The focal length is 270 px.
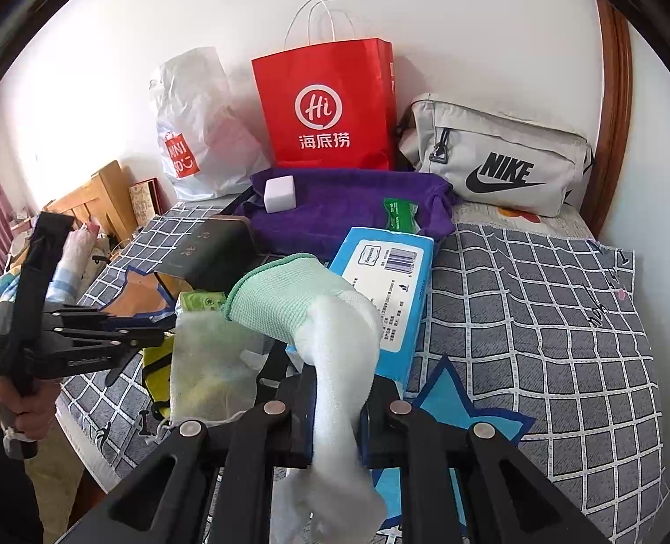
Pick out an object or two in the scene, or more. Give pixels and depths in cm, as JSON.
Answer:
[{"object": "grey Nike bag", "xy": [495, 161], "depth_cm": 35.4}, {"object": "white plastic bag", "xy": [198, 126], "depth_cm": 39.7}, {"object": "green cuff", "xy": [280, 298], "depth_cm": 12.1}, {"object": "red paper bag", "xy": [327, 104], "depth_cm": 39.9}]

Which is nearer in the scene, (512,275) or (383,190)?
(512,275)

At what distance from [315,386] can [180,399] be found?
0.550 feet

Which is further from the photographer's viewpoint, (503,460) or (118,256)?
(118,256)

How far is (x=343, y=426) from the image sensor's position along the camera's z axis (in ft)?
0.233

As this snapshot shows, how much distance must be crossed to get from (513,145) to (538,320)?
0.286 m

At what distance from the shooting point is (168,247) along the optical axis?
43.2cm

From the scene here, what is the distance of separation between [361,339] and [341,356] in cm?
1.1

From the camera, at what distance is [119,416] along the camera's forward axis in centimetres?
19.7

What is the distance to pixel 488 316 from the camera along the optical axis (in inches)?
9.54

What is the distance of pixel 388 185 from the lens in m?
0.446

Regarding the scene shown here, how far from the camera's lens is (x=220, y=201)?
0.522 metres

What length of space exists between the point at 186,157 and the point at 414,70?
1.552ft

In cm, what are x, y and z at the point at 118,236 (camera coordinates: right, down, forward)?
(-95.5, -16.9, 91.7)

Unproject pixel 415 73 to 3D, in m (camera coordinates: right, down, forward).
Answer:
(0.154, -0.388, 0.411)

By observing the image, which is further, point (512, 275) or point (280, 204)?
point (280, 204)

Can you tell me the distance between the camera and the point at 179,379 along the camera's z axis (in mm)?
191

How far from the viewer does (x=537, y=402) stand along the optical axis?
167mm
